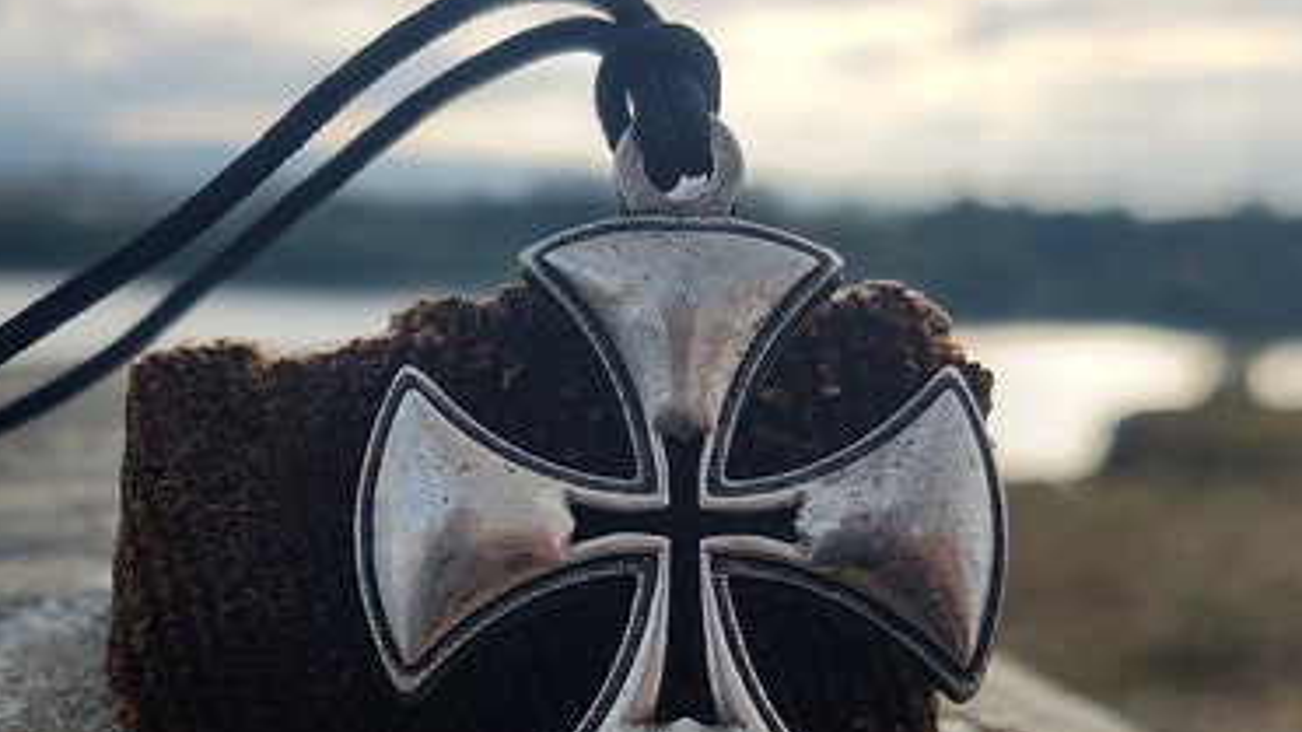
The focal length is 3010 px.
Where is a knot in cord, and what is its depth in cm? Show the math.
Position in the image: (659, 99)
Edge pixels: (642, 22), (680, 180)
Size in pixels = √((680 - 642)² + (180 - 22)²) = 163 px
Physical size ≈ 1.0 cm
Depth = focal length × physical size / size in pixels = 3010 × 1.0 / 163 = 18.5 cm
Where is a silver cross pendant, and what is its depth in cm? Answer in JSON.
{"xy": [684, 530], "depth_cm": 17.6}
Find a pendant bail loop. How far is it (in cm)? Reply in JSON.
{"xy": [673, 201], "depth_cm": 18.5}
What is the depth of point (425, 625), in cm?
17.4
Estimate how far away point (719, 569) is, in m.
0.176
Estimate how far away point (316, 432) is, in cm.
17.8
